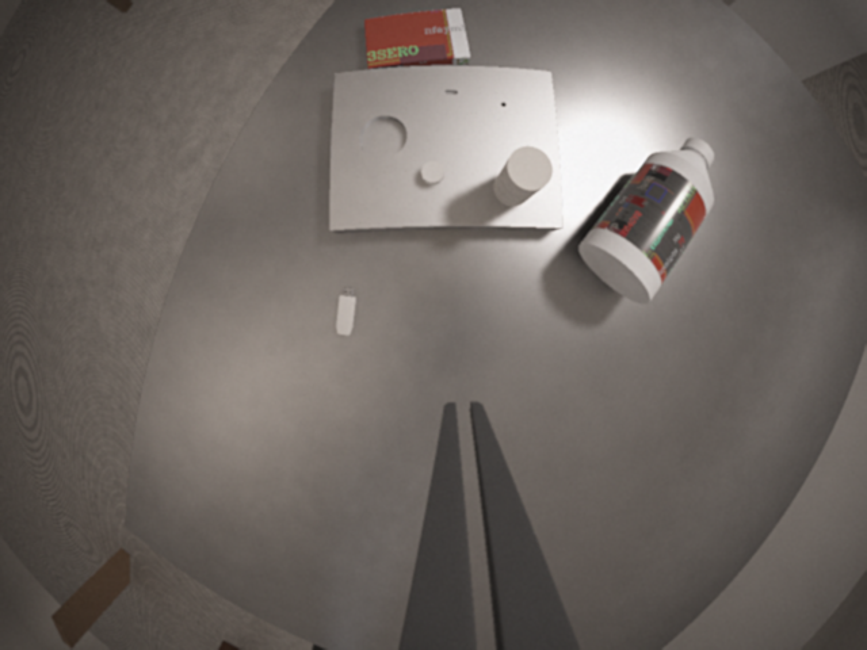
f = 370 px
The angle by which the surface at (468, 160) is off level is 0 degrees.
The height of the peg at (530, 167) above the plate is 6 cm.
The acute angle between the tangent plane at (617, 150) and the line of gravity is 90 degrees.
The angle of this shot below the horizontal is 82 degrees.
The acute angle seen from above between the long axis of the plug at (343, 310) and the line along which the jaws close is 82 degrees.
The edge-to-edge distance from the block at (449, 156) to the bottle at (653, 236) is 2 cm.
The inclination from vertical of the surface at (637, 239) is 66 degrees.
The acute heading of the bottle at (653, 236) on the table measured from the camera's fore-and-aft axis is 35 degrees.
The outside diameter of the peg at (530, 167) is 3 cm.
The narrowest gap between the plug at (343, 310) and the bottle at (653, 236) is 18 cm.
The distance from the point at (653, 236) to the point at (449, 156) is 16 cm.
